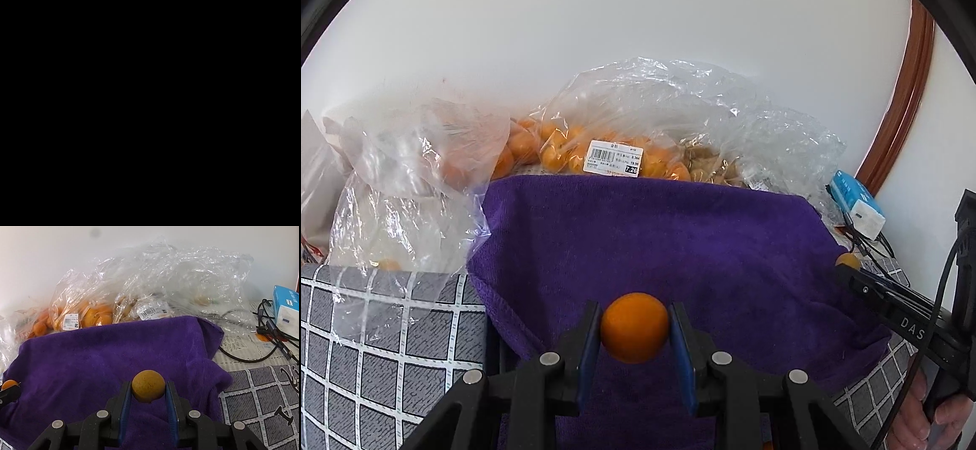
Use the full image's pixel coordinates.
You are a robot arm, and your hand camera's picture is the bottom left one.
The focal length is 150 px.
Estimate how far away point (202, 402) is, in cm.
12.5
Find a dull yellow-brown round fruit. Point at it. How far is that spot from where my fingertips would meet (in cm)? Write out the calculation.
Where the fingertips would meet: pixel (149, 389), depth ≈ 12.9 cm
Dull yellow-brown round fruit: pixel (148, 385), depth ≈ 10.8 cm
Forward = object depth - fingertip depth = 10.8 - 12.9 = -2.1 cm
Right of the fingertips ≈ -0.1 cm
Down from the fingertips ≈ -0.9 cm
Straight-line distance = √(forward² + right² + down²) = √((-2.1)² + (-0.1)² + (-0.9)²) = 2.3 cm
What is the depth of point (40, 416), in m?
0.154
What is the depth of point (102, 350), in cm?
23.3
